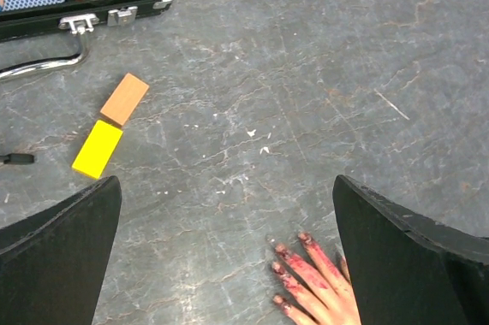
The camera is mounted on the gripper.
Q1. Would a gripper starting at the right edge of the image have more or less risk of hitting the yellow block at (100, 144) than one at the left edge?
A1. less

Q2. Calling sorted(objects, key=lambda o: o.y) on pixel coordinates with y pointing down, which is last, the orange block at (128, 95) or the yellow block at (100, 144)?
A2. the yellow block

